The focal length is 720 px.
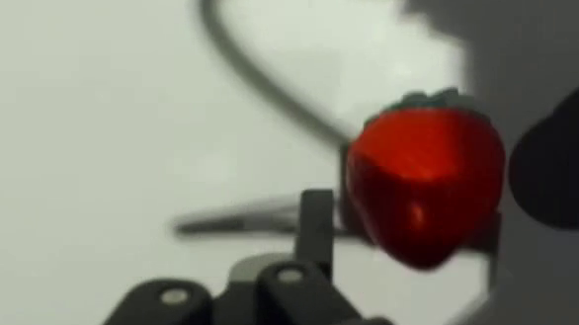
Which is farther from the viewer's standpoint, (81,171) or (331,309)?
(81,171)

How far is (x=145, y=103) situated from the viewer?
0.801ft

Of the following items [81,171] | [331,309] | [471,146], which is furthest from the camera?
[81,171]

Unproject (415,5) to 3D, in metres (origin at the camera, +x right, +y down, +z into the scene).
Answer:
(0.037, -0.046, 0.210)

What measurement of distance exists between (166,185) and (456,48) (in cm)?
11.0

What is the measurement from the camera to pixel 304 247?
13.6 centimetres

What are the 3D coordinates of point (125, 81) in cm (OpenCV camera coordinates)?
(-5.4, -2.7, 24.2)

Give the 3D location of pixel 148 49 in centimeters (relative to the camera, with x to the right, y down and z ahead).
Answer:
(-4.5, -3.6, 23.6)

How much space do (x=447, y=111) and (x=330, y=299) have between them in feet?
0.335

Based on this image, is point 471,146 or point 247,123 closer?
point 471,146

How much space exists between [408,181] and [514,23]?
0.057m

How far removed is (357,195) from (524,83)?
0.060m

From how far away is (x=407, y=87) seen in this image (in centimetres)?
22.1

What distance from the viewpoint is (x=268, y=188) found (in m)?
0.246

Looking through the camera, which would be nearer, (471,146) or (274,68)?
(471,146)

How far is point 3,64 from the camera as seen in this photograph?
251mm

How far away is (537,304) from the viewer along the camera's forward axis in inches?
9.55

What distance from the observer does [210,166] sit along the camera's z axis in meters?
0.248

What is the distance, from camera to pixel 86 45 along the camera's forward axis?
0.240 m

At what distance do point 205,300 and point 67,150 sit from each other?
0.159 m

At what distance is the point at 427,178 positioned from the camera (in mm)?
195

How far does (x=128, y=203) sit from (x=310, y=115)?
0.252 ft

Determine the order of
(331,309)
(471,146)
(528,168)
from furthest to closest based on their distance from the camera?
1. (528,168)
2. (471,146)
3. (331,309)
